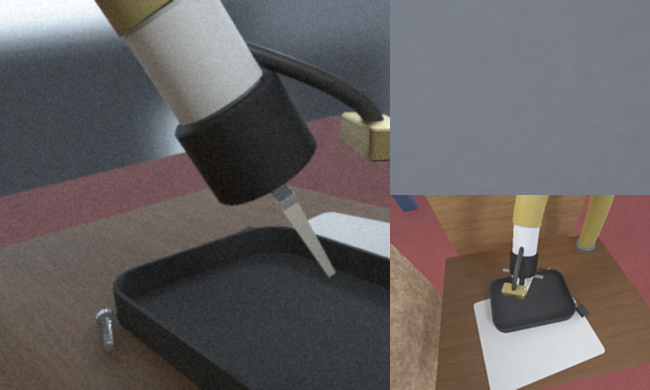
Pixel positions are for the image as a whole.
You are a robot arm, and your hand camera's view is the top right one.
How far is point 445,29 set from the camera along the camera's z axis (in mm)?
143

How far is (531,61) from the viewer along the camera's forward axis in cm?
14.5

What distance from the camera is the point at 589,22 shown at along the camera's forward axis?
0.471ft

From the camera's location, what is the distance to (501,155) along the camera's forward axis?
0.15m

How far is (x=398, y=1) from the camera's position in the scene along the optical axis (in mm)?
141

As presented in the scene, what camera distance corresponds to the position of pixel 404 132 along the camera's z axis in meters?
0.15
